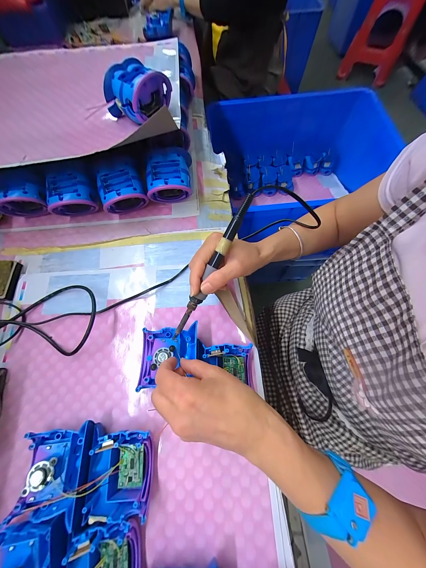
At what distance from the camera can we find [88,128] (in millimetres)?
354

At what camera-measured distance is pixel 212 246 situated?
0.799 feet

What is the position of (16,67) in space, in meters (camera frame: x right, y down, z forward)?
(-0.421, -0.464, 0.412)

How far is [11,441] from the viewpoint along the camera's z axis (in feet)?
0.882

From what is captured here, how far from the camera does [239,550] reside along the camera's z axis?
22.2 centimetres

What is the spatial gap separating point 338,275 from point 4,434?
19.98 inches

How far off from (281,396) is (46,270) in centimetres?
51.9

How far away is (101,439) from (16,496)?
13.1 cm

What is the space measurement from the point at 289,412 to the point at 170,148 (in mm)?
558

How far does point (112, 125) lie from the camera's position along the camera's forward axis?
355 mm

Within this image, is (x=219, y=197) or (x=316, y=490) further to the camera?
(x=219, y=197)

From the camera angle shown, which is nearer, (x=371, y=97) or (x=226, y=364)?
(x=226, y=364)

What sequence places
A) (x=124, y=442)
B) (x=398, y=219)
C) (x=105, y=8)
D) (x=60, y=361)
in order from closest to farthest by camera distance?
(x=398, y=219), (x=124, y=442), (x=60, y=361), (x=105, y=8)

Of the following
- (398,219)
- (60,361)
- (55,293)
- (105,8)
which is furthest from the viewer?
(105,8)

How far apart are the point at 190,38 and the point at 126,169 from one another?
599 mm

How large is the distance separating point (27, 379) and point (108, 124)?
455 mm

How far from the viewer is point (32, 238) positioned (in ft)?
1.238

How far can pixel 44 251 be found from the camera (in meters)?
0.363

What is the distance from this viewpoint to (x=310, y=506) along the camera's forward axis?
0.168m

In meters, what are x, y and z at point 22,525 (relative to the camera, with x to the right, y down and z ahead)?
(-0.206, 0.262, 0.209)

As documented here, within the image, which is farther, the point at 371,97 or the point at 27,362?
the point at 371,97

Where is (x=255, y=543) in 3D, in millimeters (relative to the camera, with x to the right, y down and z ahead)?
(50, 302, 224)

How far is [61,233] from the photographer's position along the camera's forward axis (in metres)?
0.378
